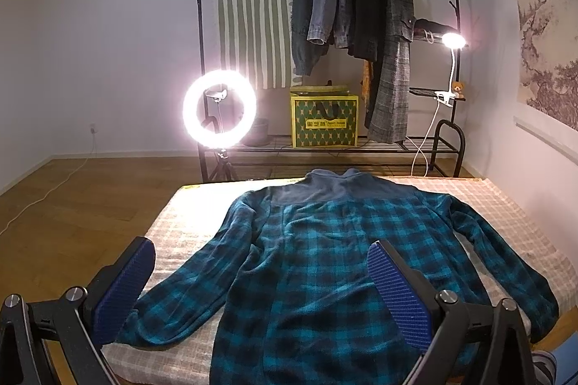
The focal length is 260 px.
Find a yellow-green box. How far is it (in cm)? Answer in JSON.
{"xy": [323, 121], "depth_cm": 121.7}
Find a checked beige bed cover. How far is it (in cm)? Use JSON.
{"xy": [191, 221], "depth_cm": 70.9}
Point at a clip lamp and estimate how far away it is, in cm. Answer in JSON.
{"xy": [453, 42], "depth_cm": 82.8}
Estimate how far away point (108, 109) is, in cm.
189.1
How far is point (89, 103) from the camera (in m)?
1.865
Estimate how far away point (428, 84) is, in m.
1.306
